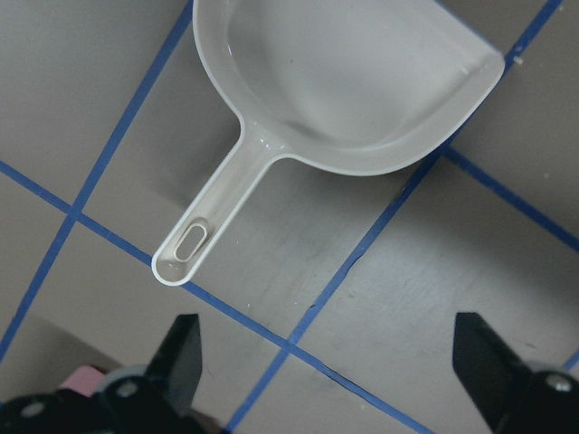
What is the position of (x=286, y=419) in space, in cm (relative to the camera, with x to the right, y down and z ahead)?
(-1.1, 21.4, 44.5)

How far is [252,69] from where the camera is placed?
0.351m

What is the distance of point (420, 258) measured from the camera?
1.295ft

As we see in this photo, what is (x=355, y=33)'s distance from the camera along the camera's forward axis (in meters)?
0.343

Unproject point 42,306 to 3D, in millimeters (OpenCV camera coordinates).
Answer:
(-252, 90, 417)

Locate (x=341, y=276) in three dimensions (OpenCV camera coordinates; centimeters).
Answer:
(4.2, 5.7, 40.1)

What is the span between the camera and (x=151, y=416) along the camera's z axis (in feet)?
0.289

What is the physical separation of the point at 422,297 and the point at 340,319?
0.269 ft

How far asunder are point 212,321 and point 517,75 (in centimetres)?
35.2

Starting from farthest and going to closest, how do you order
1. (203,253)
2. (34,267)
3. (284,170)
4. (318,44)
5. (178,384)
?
(34,267) → (284,170) → (318,44) → (203,253) → (178,384)

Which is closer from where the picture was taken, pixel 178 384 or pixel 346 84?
pixel 178 384

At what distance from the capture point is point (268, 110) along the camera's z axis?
1.173 feet

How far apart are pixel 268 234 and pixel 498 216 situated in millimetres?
210

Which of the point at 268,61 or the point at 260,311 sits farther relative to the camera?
the point at 260,311

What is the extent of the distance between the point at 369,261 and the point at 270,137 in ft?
0.508

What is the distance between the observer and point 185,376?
0.118m

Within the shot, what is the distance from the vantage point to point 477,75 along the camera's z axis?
34.1 centimetres

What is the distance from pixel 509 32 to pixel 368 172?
0.166 m

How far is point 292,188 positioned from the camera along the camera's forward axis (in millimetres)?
380

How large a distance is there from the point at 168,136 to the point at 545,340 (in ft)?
1.334

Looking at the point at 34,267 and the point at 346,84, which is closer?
the point at 346,84

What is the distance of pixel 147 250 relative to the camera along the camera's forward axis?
0.400m

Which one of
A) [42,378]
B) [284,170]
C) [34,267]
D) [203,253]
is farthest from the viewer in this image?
[42,378]
